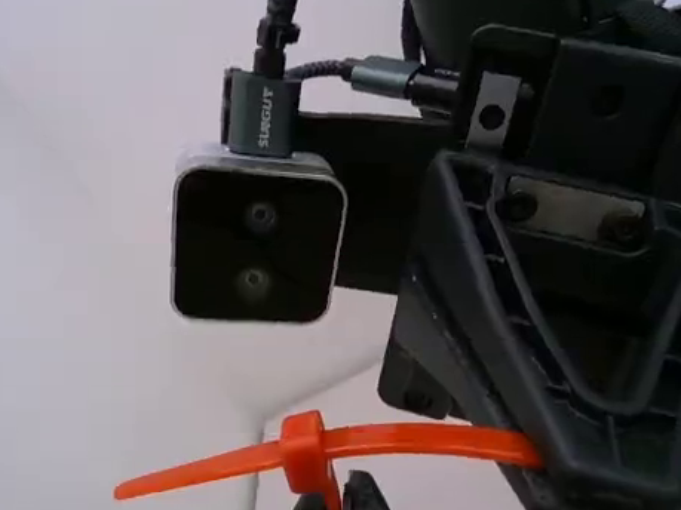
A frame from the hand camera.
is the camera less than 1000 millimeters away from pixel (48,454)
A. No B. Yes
B
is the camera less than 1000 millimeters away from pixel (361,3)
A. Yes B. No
A
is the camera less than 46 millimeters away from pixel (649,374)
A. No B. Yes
A
